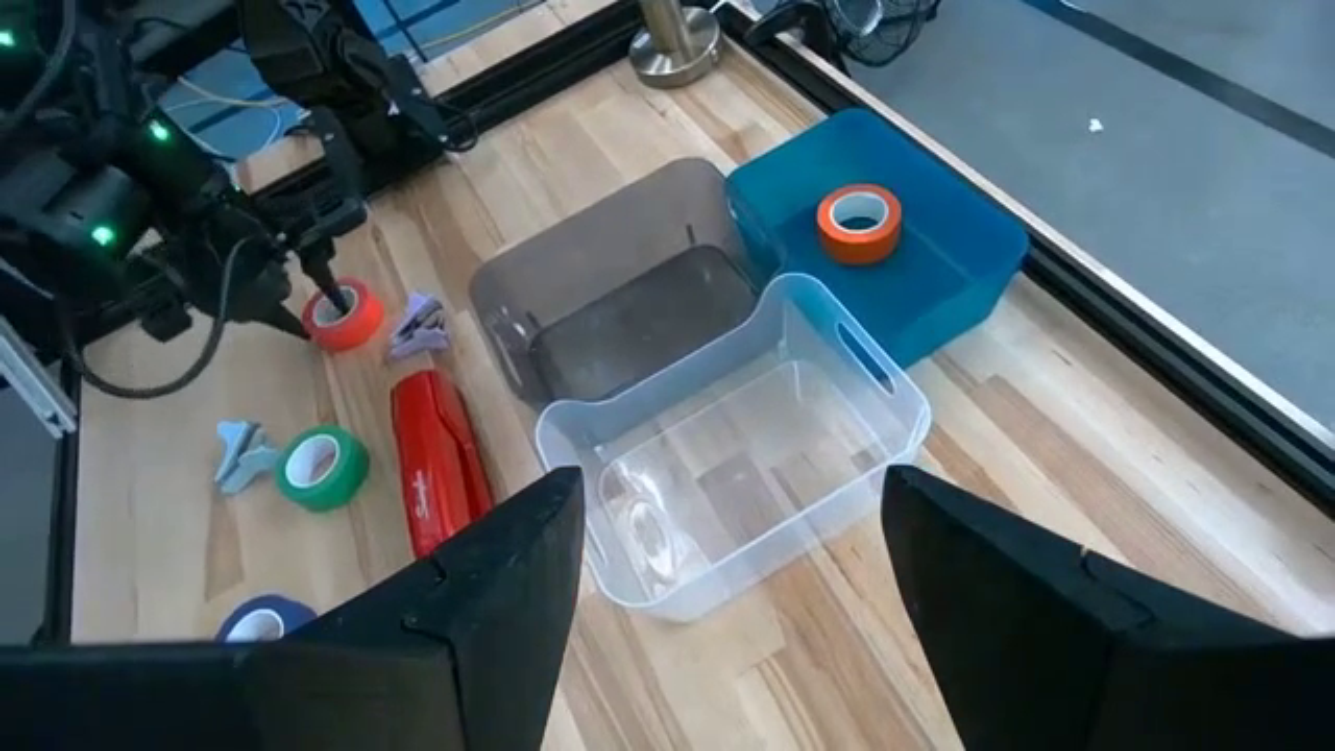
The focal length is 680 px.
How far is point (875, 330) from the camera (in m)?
0.480
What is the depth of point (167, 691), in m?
0.035
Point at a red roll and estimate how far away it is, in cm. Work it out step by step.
Pixel: (349, 320)
Edges: (311, 338), (376, 296)
Apparent size = √((376 - 311)² + (338 - 296)²) = 77 px
True size ≈ 6.4 cm
Distance from the camera = focal length · true size / apparent size = 680 · 6.4 / 77 = 56.5 cm
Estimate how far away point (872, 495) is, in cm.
41.2
